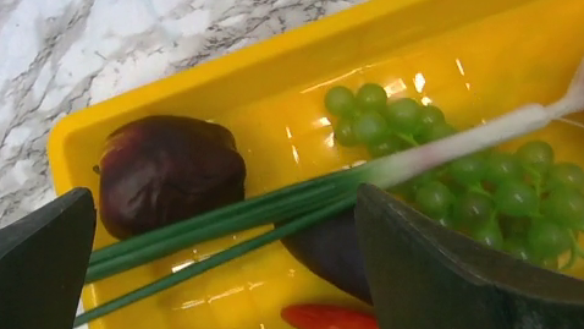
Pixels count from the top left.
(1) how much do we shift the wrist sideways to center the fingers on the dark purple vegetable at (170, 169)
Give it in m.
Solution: left 0.031 m
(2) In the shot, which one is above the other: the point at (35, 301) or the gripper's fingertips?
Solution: the gripper's fingertips
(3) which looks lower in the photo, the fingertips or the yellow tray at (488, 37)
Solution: the fingertips
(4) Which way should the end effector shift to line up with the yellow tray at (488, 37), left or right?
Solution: right
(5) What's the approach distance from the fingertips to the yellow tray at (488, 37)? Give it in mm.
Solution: 149 mm
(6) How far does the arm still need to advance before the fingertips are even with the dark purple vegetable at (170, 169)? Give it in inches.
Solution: 2.6 in
